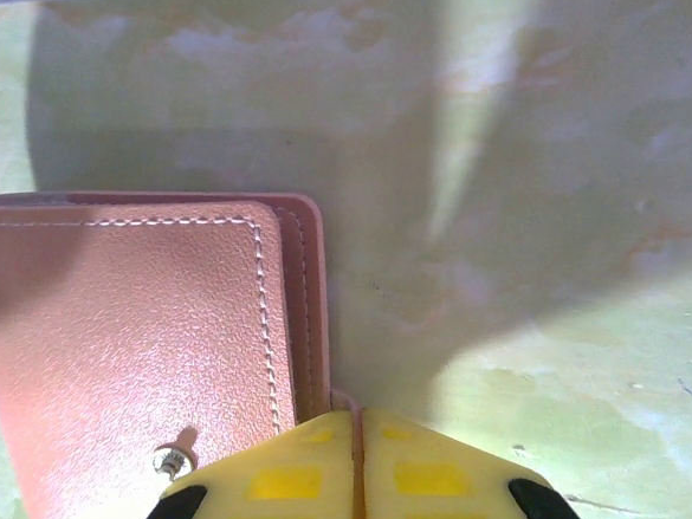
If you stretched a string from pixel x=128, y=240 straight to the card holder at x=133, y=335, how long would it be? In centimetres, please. About 1.9 cm.
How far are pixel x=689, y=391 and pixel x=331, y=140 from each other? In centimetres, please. About 8.3 cm.
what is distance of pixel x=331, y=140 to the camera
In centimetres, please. About 8.7 cm.
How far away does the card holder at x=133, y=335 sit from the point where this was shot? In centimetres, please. About 8.8 cm.
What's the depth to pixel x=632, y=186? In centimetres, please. About 7.8 cm.
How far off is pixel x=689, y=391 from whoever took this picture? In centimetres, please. About 8.7 cm.
